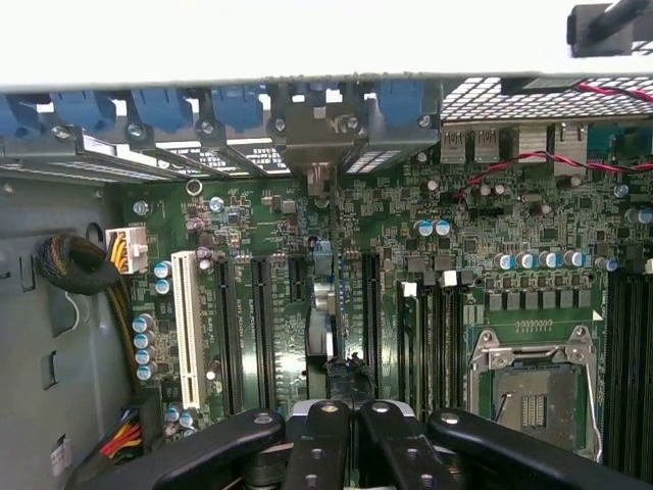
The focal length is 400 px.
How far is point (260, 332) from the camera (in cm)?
22.9
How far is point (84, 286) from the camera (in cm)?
16.7
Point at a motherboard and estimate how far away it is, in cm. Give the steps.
Pixel: (434, 273)
Edge pixels: (132, 276), (607, 297)
Span in the image = sqrt((607 - 132)**2 + (297 - 276)**2) = 475 px
Actual span ~ 27.3 cm
Distance from the camera = focal length * actual span / span in the image = 400 * 27.3 / 475 = 23.0 cm
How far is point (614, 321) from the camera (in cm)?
23.3
